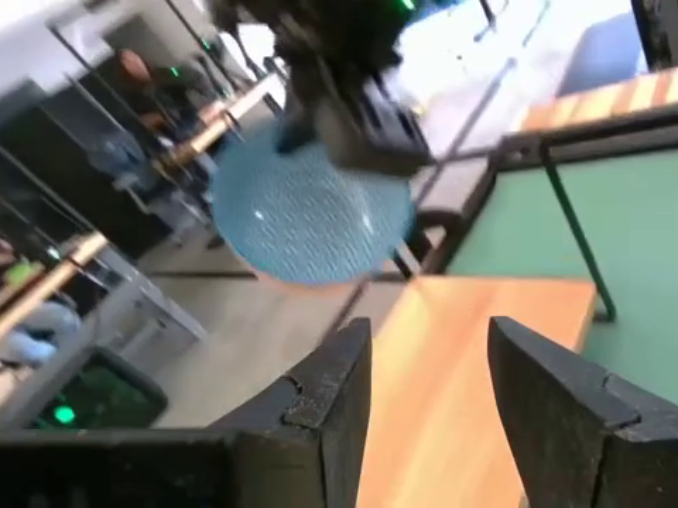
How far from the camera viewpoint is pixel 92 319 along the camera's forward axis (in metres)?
2.70

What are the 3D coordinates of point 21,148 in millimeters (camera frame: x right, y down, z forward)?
(-2276, -760, 3542)

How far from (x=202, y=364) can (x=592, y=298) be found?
2616mm

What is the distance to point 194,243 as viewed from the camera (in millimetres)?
4448

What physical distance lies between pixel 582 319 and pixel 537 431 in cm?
30.0

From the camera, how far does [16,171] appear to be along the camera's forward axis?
3.52m

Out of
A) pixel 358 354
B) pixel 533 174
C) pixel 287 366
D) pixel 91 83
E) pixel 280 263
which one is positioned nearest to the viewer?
pixel 358 354

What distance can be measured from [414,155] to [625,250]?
0.33 metres

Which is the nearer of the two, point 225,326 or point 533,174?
point 533,174

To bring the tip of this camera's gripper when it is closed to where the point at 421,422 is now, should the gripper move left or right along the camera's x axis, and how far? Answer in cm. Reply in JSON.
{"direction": "right", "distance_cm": 4.4}

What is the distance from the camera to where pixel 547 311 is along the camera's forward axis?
363 millimetres

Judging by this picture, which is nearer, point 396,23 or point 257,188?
point 396,23

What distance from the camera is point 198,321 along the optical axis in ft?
10.53

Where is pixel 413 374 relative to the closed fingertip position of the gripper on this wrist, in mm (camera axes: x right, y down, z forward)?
(45, 88, 296)

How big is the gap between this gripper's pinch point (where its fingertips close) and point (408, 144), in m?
0.14

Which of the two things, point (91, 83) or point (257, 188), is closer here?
point (257, 188)

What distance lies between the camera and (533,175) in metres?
0.63

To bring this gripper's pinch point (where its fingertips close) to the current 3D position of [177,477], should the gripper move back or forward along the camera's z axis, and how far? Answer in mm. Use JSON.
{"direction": "back", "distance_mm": 70}

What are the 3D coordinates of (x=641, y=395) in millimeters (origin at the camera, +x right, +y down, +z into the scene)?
(45, 21, 63)

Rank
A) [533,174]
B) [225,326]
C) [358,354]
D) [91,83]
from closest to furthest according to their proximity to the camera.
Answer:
[358,354], [533,174], [225,326], [91,83]

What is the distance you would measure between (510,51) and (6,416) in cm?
349.4

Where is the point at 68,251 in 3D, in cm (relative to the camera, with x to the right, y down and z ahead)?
(-149.1, -1.1, 269.5)

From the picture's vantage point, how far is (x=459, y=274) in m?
0.56

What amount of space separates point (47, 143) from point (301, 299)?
8.026 ft

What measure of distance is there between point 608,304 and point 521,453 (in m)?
0.36

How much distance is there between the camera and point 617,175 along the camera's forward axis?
52.3 cm

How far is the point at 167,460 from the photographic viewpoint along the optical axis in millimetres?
37
